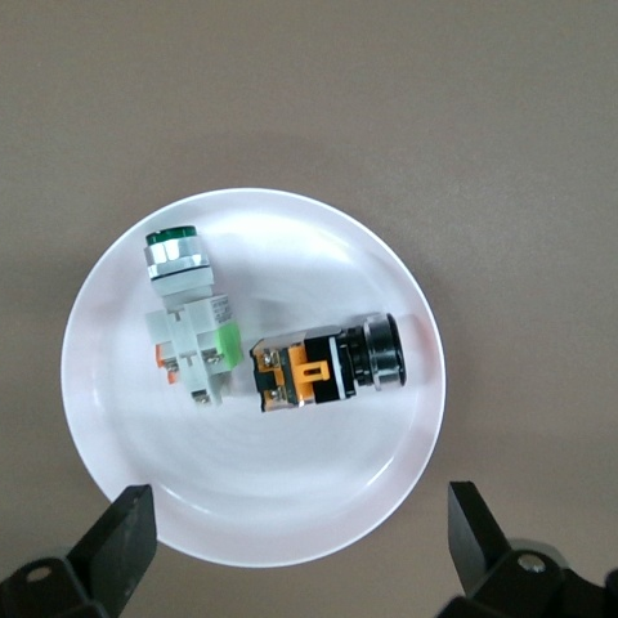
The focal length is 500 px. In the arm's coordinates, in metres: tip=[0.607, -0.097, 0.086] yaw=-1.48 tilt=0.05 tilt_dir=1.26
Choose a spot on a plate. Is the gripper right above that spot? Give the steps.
Plate: pixel (281, 488)
Where the gripper would land: (320, 410)
Offset right in the picture ≈ -0.021 m
Offset up in the picture ≈ -0.042 m
Picture right, in the arm's axes = (cos(yaw), sin(yaw)) = (cos(-1.48), sin(-1.48)) = (0.091, -0.996)
Picture up, in the arm's axes = (-sin(yaw), cos(yaw)) = (0.996, 0.091)
Move = offset right × picture right + offset up × picture up = -0.021 × (0.091, -0.996) + (-0.042) × (0.996, 0.091) = (-0.044, 0.017) m
New position = tip + move = (0.607, -0.097) + (-0.044, 0.017) = (0.563, -0.080) m
Length of the move = √((-0.044)² + 0.017²) = 0.047 m
Lined up (within 0.02 m)? 0.047 ≥ 0.02, so no
